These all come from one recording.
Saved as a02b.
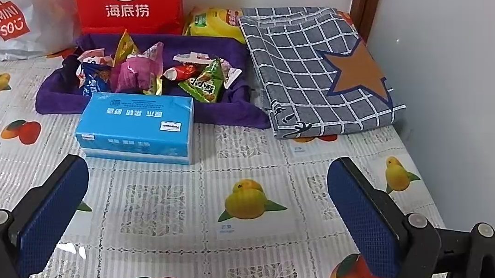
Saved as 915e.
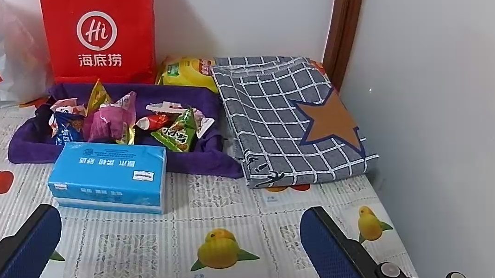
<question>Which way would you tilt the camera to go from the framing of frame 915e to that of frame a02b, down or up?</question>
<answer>Down.</answer>
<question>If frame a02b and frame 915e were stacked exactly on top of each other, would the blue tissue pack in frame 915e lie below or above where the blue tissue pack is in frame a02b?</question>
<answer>Below.</answer>
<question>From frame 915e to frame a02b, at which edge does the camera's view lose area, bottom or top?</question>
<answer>Top.</answer>
